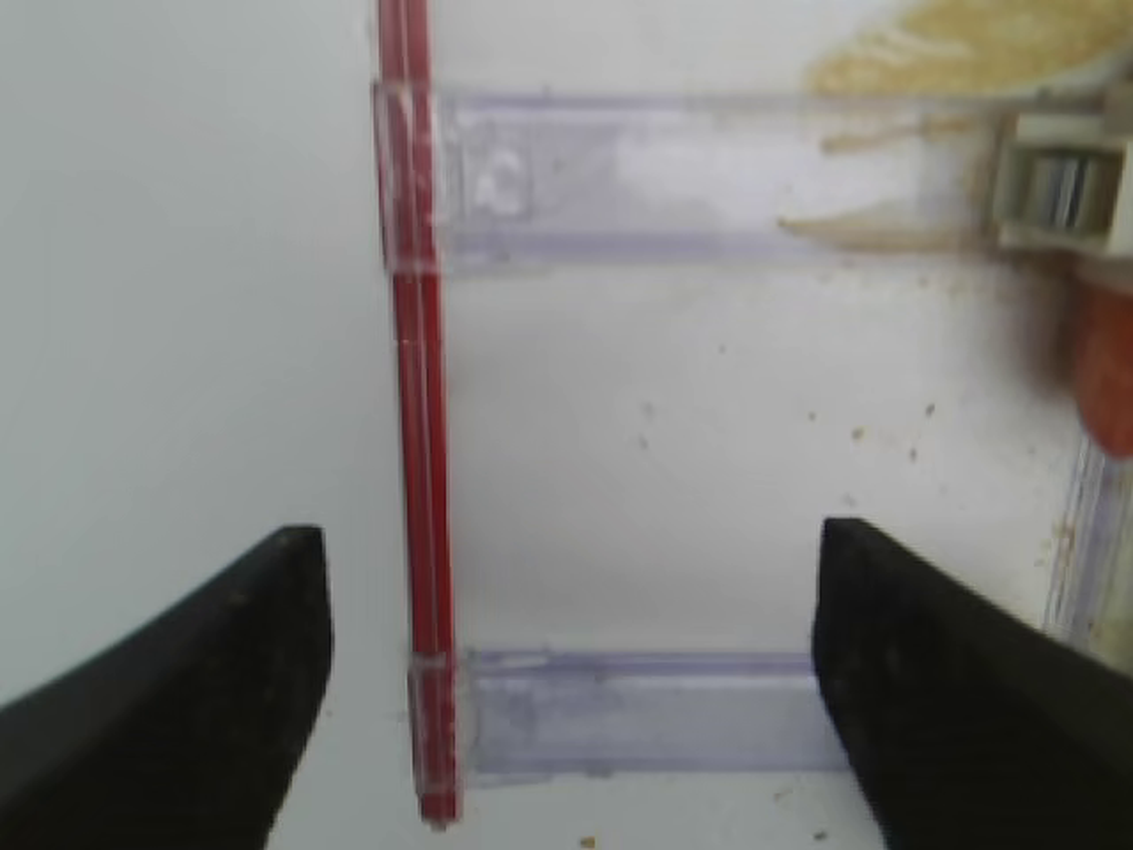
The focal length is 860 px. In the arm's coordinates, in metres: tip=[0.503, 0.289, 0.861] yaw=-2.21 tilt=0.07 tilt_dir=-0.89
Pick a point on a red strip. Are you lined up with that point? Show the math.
Red strip: pixel (431, 689)
Going straight down, the gripper lands at: (562, 385)
Gap right in the image ~ -0.036 m
Gap up in the image ~ -0.086 m
Image right, in the arm's axes = (cos(yaw), sin(yaw)) = (cos(-2.21), sin(-2.21)) = (-0.597, -0.803)
Image up, in the arm's axes = (-sin(yaw), cos(yaw)) = (0.803, -0.597)
Move = gap right * image right + gap up * image up = -0.036 * (-0.597, -0.803) + (-0.086) * (0.803, -0.597) = (-0.048, 0.080) m
Goal = tip + move = (0.503, 0.289) + (-0.048, 0.080) = (0.455, 0.369) m
Length of the move = sqrt((-0.048)**2 + 0.080**2) = 0.093 m
Lined up (within 0.02 m)? 0.093 >= 0.02, so no
